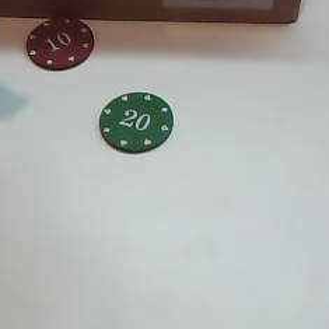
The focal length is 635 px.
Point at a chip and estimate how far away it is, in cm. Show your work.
Position in the image: (61, 42)
Edges: (25, 44), (94, 44)
Apparent size = 94 − 25 = 69 px
True size ≈ 3.9 cm
Distance from the camera = focal length × true size ÷ apparent size = 635 × 3.9 ÷ 69 = 35.9 cm
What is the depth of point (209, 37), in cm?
35.8
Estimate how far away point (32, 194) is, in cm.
31.2
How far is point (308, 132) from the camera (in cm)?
32.0
